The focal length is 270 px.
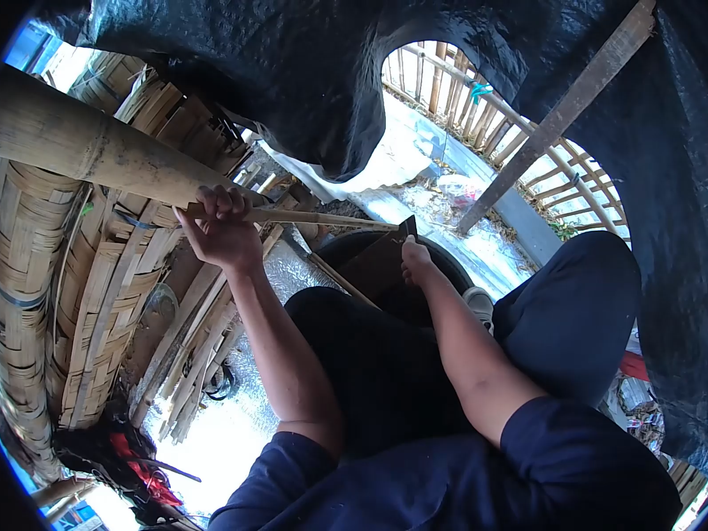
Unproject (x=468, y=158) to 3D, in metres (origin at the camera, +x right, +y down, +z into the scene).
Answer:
(0.488, -0.461, 1.032)

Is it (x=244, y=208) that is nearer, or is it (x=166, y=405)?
(x=244, y=208)

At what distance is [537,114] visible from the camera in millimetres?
492

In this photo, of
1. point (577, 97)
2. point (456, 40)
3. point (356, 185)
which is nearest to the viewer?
point (577, 97)

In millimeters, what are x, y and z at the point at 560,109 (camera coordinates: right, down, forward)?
(436, -336, 381)

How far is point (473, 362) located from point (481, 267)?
29.44 inches

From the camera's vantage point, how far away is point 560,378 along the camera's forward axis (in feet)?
0.716

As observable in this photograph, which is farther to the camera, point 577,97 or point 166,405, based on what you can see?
point 166,405

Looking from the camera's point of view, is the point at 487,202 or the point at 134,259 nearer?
the point at 134,259

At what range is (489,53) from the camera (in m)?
0.488

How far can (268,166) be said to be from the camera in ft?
4.072

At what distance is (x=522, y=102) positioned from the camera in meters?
0.494

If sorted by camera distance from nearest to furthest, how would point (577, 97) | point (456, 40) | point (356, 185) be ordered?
point (577, 97), point (456, 40), point (356, 185)

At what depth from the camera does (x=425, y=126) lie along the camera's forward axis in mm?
1053

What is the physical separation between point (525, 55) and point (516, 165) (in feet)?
1.020

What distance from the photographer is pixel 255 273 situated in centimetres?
34.3

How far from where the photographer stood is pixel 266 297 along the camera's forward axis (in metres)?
0.349

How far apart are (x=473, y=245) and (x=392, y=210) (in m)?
0.364

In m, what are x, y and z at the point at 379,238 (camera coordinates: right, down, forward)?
(0.063, -0.068, 0.676)

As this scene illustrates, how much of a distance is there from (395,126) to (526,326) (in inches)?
43.52

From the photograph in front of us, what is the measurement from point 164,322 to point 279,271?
424 millimetres

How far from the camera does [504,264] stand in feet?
3.377

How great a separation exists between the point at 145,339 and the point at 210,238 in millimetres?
582
